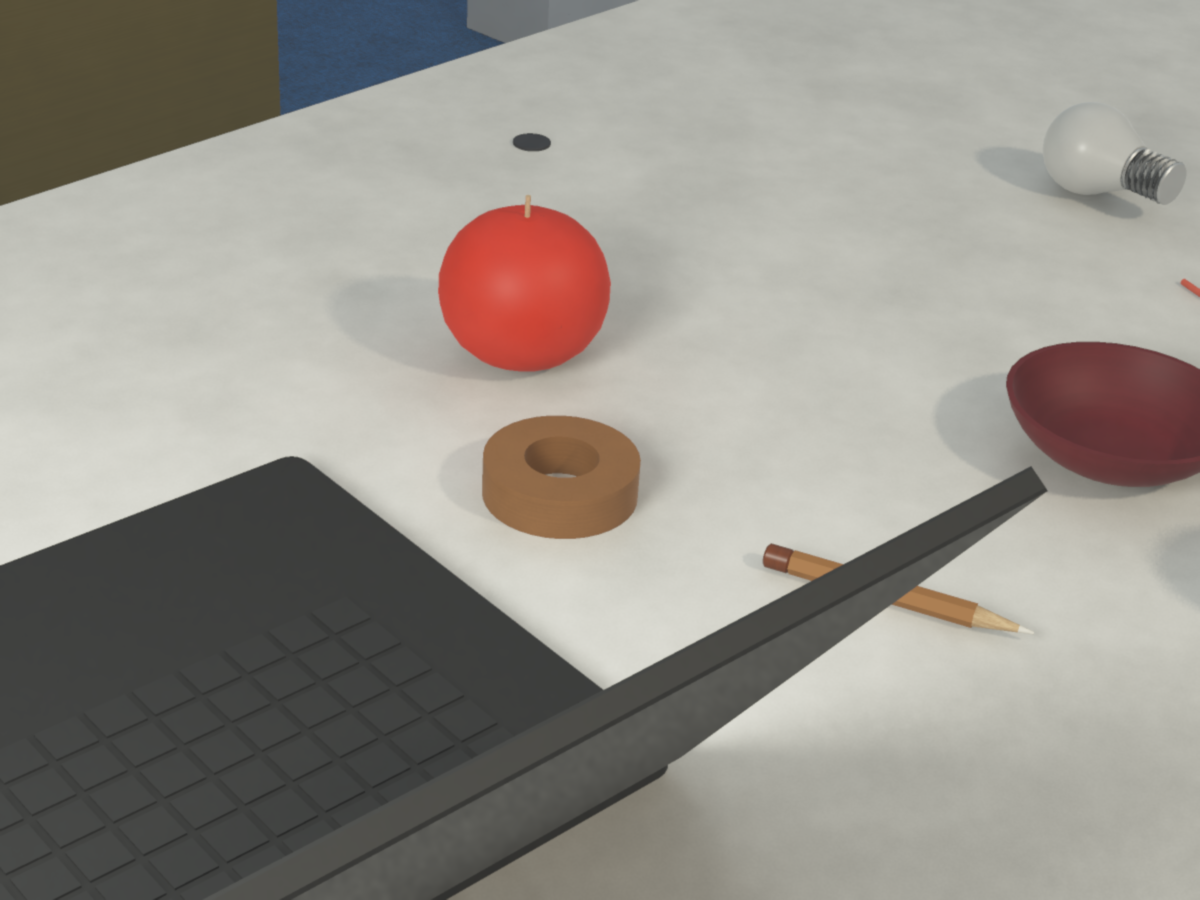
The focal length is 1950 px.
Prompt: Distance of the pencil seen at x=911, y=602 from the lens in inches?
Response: As far as I can tell, the pencil seen at x=911, y=602 is 30.4 inches from the camera.

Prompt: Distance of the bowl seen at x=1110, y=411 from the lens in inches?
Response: As far as I can tell, the bowl seen at x=1110, y=411 is 35.8 inches from the camera.

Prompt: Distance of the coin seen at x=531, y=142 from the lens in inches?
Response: As far as I can tell, the coin seen at x=531, y=142 is 44.8 inches from the camera.

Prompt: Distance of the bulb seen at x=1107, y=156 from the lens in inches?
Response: As far as I can tell, the bulb seen at x=1107, y=156 is 42.9 inches from the camera.

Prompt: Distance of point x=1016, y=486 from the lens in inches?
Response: As far as I can tell, point x=1016, y=486 is 20.1 inches from the camera.

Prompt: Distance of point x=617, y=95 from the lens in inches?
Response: As far as I can tell, point x=617, y=95 is 47.7 inches from the camera.

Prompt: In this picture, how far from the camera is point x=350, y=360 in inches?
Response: The depth of point x=350, y=360 is 36.2 inches.

